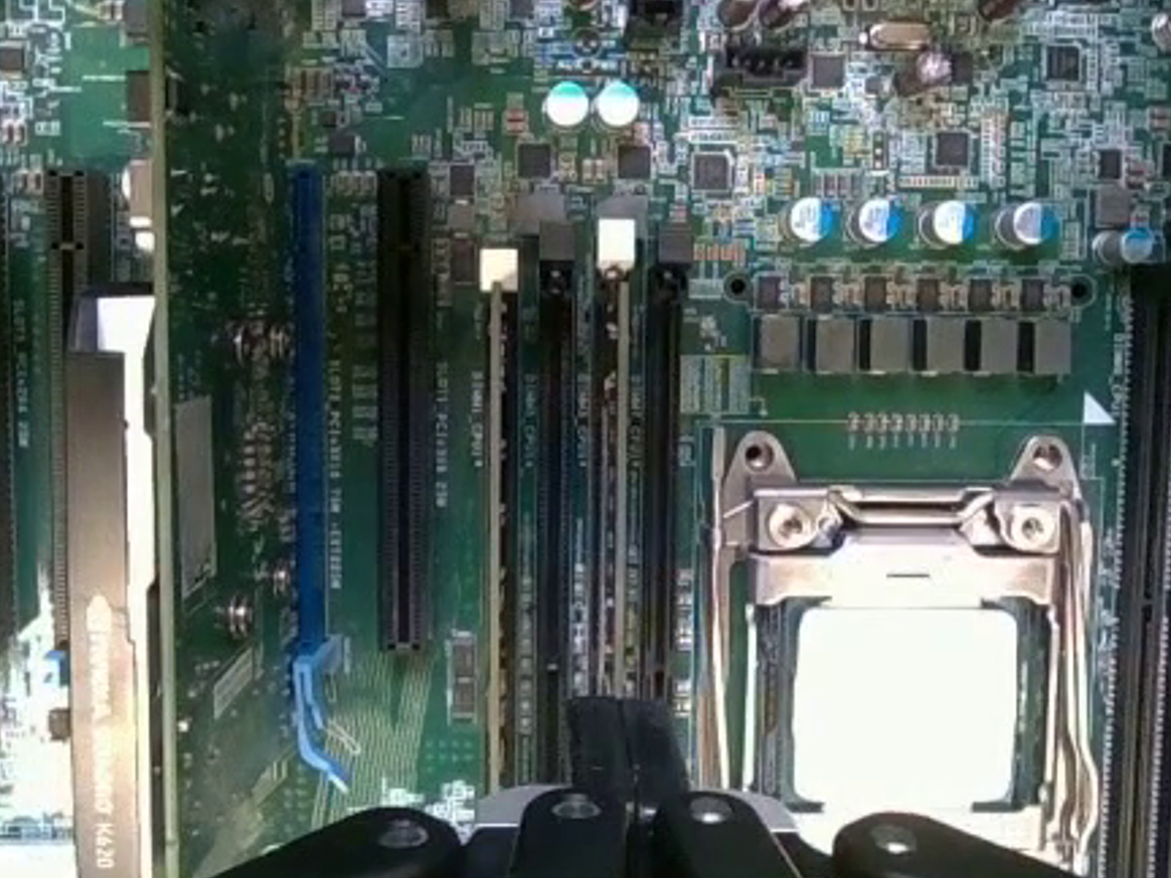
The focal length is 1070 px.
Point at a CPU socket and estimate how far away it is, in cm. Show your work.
Pixel: (912, 635)
Edge pixels: (702, 646), (1089, 653)
Size in the image = √((1089 - 702)² + (653 - 646)²) = 387 px
Physical size ≈ 7.5 cm
Distance from the camera = focal length × physical size / size in the image = 1070 × 7.5 / 387 = 20.7 cm
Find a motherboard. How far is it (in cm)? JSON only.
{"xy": [974, 93], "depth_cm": 20.2}
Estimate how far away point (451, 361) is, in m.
0.204
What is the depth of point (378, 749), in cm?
21.0
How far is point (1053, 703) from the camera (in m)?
0.205
